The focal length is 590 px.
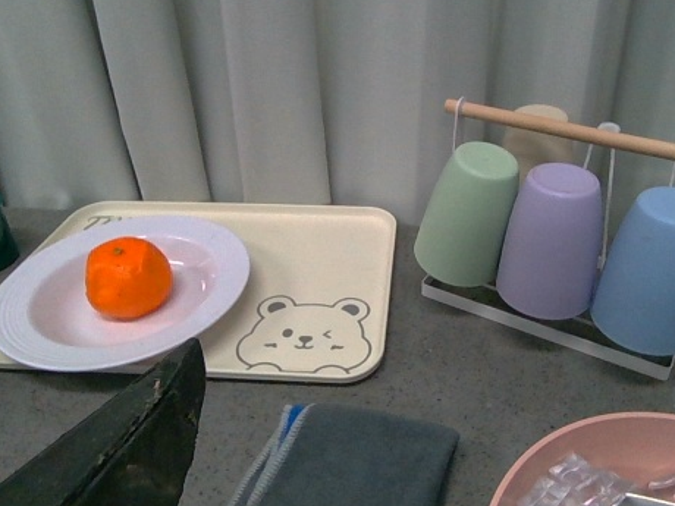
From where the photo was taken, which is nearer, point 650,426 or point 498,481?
point 650,426

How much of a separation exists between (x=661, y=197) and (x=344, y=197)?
0.395 meters

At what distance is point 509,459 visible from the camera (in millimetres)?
415

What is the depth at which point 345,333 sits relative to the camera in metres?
0.534

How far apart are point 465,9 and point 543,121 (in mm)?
144

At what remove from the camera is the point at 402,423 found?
429 millimetres

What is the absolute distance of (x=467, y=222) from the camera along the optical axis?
1.525 ft

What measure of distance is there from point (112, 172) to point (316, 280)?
11.87 inches

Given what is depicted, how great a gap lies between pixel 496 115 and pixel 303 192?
273 millimetres

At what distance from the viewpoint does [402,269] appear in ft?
2.037

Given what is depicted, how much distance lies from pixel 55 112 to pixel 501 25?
1.644 ft

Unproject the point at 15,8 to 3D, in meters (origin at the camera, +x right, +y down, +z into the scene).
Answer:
(-0.324, -0.248, 0.600)

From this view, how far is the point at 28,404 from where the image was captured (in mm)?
497

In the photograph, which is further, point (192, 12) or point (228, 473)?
point (192, 12)

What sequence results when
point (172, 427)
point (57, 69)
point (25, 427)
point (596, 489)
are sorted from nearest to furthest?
1. point (172, 427)
2. point (596, 489)
3. point (25, 427)
4. point (57, 69)

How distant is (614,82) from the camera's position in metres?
0.605

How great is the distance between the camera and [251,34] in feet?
1.890

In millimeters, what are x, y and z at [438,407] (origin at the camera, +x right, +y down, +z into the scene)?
(79, 121, 460)

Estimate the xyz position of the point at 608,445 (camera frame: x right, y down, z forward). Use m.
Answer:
(0.151, 0.108, 0.319)

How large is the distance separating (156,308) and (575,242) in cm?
38.3

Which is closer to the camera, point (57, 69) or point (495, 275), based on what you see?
point (495, 275)

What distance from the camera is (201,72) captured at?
2.107 ft

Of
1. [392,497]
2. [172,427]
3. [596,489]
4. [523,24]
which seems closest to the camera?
[172,427]
